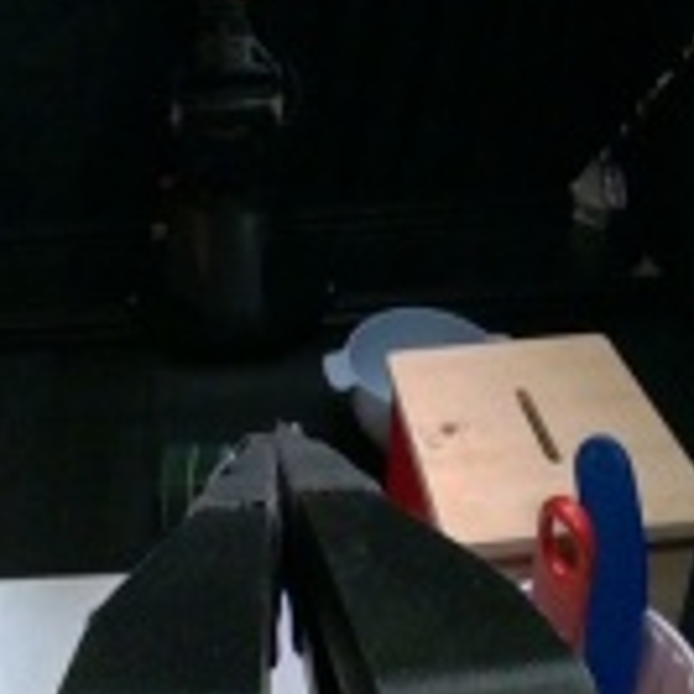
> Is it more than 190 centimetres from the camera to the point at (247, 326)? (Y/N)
N
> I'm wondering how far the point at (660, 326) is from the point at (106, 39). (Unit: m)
0.660 metres
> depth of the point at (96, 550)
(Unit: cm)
63.0 centimetres
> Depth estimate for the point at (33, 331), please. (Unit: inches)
33.9 inches
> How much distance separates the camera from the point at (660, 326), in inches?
37.2 inches
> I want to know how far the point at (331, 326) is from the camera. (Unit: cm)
91.0 centimetres
